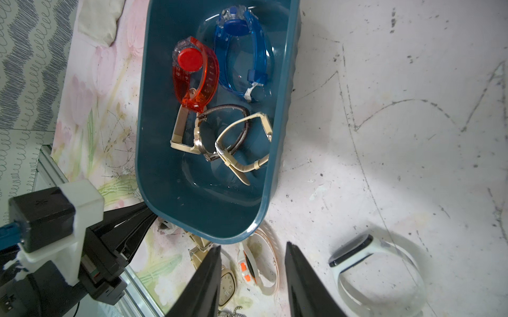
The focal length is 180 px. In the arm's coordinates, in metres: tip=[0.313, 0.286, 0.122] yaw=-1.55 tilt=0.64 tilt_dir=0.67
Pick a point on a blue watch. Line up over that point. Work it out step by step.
Blue watch: pixel (239, 22)
Where the gripper would land: (292, 208)
Offset right in the image ≈ -0.047 m
Offset up in the image ≈ 0.180 m
Image right, in the arm's axes = (cos(yaw), sin(yaw)) = (cos(-1.55), sin(-1.55)) = (0.021, -1.000)
Image up, in the arm's axes = (-sin(yaw), cos(yaw)) = (1.000, 0.021)
Move = offset right · image right + offset up · image up = -0.047 · (0.021, -1.000) + 0.180 · (1.000, 0.021) = (0.179, 0.051) m
New position = tip + move = (0.313, 0.286) + (0.179, 0.051) = (0.492, 0.337) m
Distance to move = √(0.179² + 0.051²) = 0.186 m
Lined up to begin with (within 0.02 m)? 0.186 ≥ 0.02, so no
